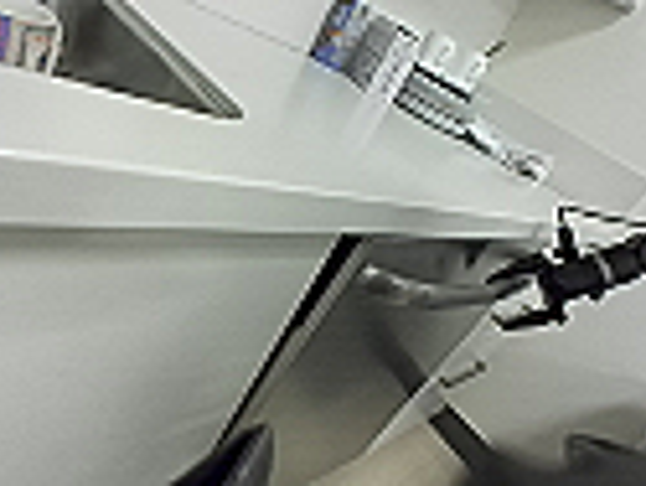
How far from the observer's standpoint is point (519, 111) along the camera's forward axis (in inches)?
58.31

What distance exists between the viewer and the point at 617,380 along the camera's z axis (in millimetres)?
1320

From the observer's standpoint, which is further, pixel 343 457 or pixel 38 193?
pixel 343 457

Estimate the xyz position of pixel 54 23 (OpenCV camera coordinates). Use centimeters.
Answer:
(-27.4, -22.5, 49.1)

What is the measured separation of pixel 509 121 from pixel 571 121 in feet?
0.599

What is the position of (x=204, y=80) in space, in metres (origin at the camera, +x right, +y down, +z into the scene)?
(-0.124, -0.170, 0.497)

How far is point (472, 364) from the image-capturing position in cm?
141.5

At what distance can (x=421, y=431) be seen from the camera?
5.107ft

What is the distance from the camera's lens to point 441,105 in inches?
44.86

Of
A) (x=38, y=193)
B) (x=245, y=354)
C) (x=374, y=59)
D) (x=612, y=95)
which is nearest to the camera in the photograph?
(x=38, y=193)

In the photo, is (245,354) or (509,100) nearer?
(245,354)

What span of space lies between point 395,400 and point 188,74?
2.719 ft

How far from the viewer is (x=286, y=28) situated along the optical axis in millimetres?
1048

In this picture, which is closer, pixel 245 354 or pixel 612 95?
pixel 245 354

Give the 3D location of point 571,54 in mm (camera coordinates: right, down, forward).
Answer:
(757, -577, 1407)

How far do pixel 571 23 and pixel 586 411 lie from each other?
1173 mm

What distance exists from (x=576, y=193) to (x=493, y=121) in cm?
35.3

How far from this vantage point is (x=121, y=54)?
600 millimetres

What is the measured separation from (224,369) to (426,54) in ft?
3.191

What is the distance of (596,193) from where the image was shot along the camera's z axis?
135.3 centimetres

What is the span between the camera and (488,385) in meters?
1.547

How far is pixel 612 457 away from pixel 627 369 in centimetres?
139.2

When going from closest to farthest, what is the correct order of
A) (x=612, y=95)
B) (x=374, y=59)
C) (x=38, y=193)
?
(x=38, y=193)
(x=374, y=59)
(x=612, y=95)
